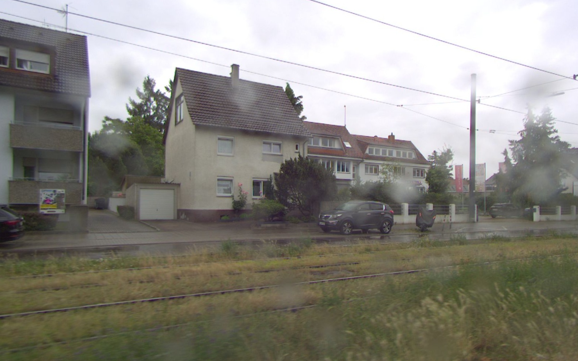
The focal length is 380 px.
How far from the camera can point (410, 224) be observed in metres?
22.9

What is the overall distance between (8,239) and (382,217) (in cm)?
1626

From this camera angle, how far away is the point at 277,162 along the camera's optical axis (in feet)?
90.9

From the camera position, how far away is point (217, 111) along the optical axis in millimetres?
26633

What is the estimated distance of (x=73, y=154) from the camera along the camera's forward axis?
22.4 m

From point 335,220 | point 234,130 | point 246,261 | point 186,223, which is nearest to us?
point 246,261

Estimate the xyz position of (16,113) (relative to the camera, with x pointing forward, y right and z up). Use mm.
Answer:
(21166, -14787, 3474)

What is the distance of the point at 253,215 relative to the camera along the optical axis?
2163cm

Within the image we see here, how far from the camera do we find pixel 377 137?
2525 inches

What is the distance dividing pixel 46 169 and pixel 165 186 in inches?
297

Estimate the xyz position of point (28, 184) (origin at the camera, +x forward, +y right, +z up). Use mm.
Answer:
(19748, -13301, -223)

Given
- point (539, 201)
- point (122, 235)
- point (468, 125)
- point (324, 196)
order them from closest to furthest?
point (122, 235) < point (324, 196) < point (468, 125) < point (539, 201)

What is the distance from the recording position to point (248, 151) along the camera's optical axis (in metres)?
26.6

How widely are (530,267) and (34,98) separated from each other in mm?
24382

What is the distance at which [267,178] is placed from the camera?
25671 millimetres

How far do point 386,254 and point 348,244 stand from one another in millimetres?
1817

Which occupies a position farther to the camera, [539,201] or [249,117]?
[539,201]

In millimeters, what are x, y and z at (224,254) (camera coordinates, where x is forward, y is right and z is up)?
(10442, -1746, -1949)

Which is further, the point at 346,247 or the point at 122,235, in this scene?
the point at 122,235

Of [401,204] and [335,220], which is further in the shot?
[401,204]

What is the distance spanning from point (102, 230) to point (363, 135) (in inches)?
1989

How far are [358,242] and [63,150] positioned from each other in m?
18.2

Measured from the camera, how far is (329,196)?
2392cm
